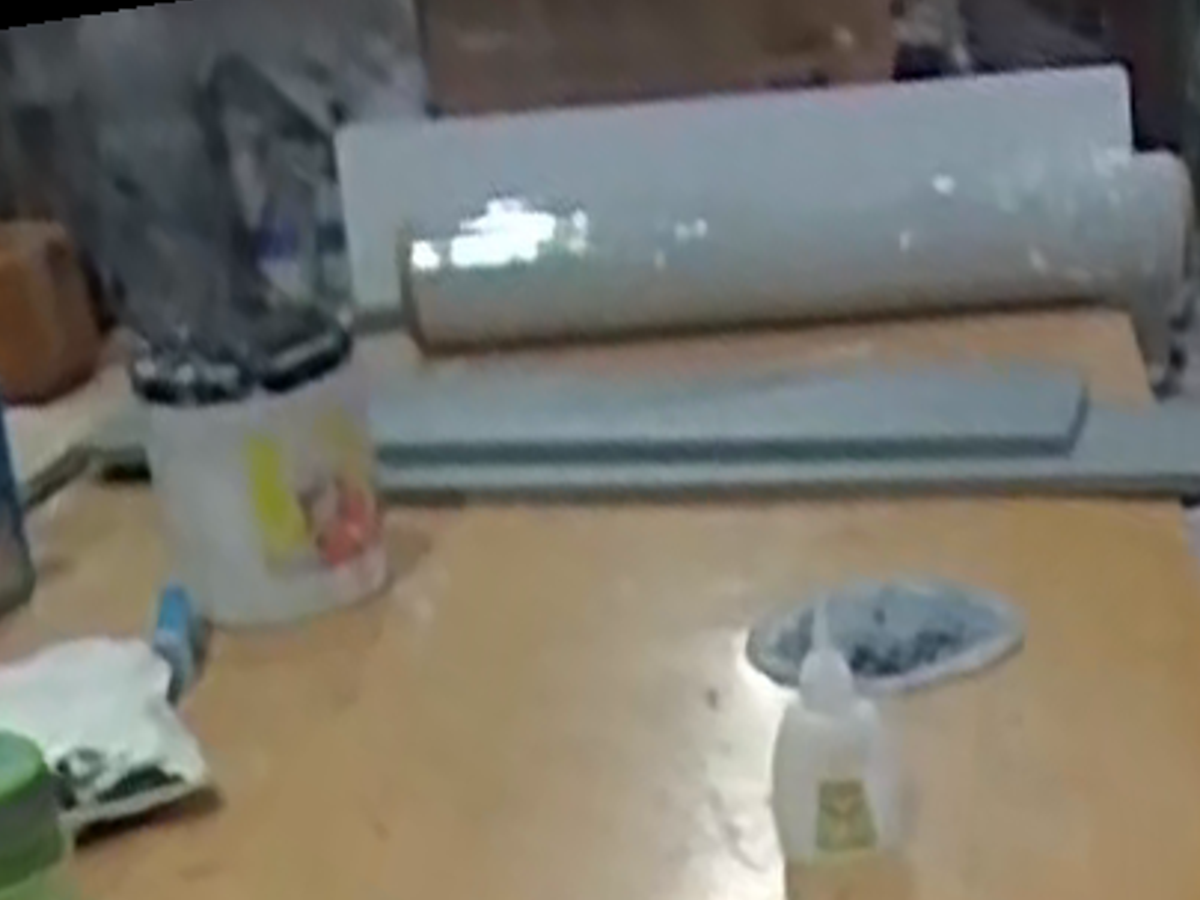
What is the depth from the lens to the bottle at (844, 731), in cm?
73.8
